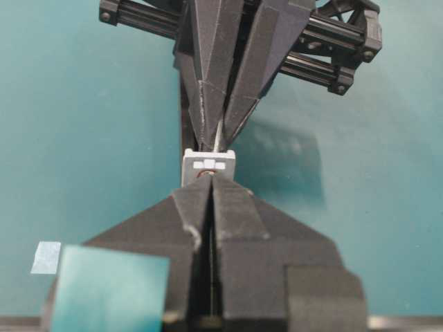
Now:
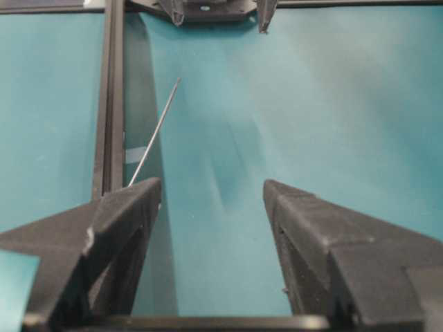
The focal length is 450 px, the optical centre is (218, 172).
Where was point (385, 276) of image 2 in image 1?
on the gripper
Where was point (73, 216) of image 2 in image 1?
on the gripper
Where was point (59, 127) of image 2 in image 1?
[115, 56]
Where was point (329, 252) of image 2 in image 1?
on the gripper
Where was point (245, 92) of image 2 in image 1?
hidden
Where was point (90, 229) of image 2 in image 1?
on the gripper
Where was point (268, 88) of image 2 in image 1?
hidden
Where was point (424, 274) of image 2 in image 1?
on the gripper
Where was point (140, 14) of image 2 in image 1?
out of view
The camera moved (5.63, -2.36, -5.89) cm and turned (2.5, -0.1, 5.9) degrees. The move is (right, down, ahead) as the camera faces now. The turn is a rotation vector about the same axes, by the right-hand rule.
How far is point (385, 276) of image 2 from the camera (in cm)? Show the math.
Same point in image 1: it moves with the camera, so can't triangulate
Depth by eye: about 7.3 cm
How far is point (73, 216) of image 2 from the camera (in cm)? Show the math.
Same point in image 1: it moves with the camera, so can't triangulate
Depth by eye: about 9.7 cm
